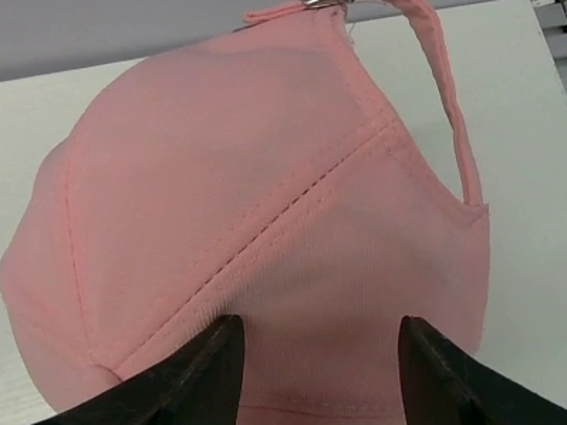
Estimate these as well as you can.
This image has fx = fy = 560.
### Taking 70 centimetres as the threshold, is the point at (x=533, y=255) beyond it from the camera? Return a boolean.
false

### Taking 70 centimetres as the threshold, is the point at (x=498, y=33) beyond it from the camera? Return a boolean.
false

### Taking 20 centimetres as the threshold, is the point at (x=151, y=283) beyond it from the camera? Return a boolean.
false

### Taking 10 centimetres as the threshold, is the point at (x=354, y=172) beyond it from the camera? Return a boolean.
true

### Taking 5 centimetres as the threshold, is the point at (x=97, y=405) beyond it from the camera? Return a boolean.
true

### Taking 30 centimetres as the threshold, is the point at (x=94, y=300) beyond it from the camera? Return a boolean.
false

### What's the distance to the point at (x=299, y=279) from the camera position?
14.5 centimetres

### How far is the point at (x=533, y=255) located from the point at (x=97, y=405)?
38.9 centimetres

